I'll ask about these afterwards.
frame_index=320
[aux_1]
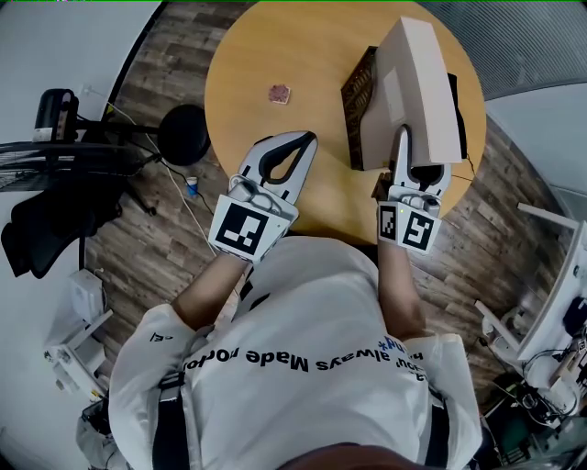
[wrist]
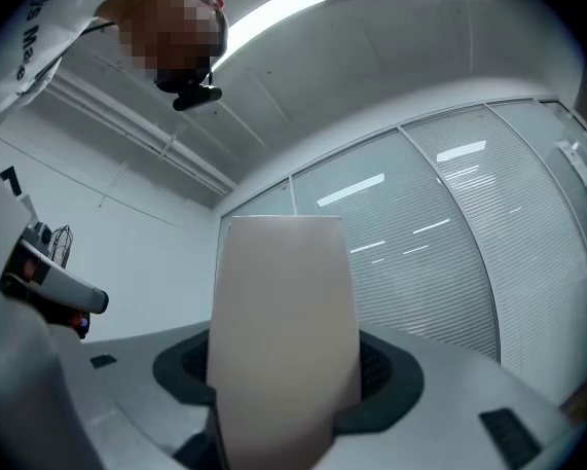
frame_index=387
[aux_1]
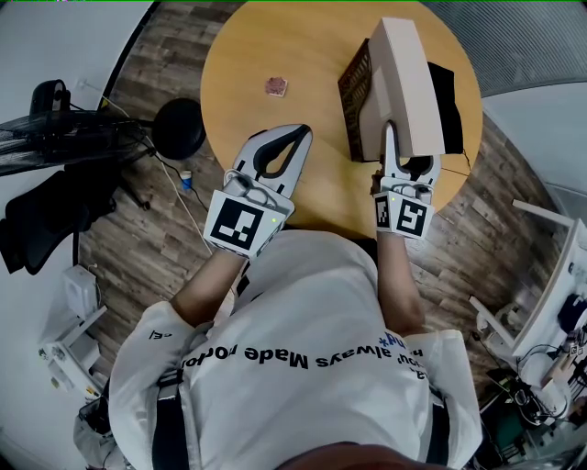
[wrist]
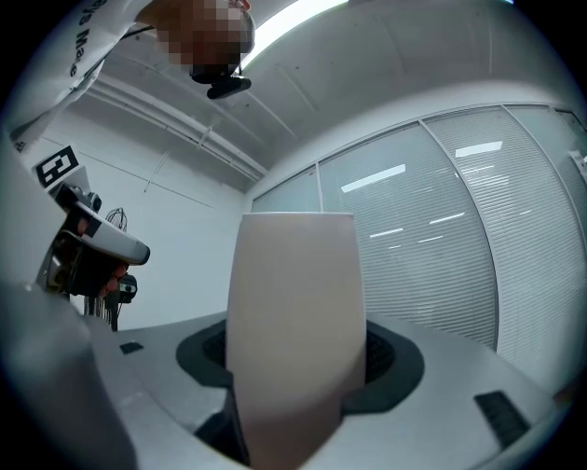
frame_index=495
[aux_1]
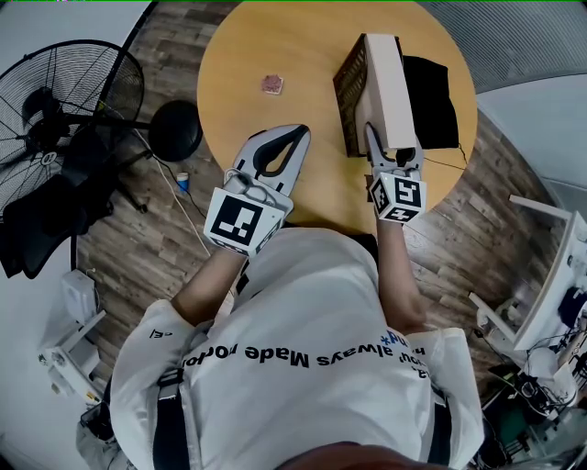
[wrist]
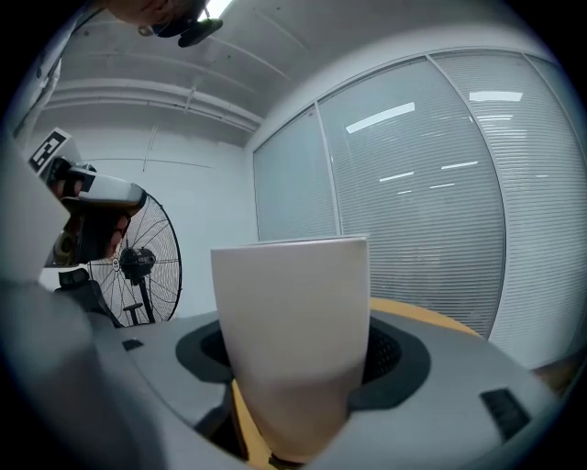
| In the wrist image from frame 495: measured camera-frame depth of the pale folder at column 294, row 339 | 6.4 centimeters |
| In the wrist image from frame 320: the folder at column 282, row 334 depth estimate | 6.0 centimeters |
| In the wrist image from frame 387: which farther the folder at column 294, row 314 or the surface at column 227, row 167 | the surface at column 227, row 167 |
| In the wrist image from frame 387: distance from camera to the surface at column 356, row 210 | 103.2 centimeters |
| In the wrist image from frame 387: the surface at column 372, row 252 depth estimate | 87.3 centimeters |
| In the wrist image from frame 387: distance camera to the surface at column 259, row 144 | 230.6 centimeters |
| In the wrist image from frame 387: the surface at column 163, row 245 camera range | 122.3 centimeters |
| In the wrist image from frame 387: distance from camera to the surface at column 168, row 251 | 125.0 centimeters |
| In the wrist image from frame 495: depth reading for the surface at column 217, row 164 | 166.9 centimeters |
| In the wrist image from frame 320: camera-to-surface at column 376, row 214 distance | 98.1 centimeters |
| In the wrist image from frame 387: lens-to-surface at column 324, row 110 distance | 167.3 centimeters |
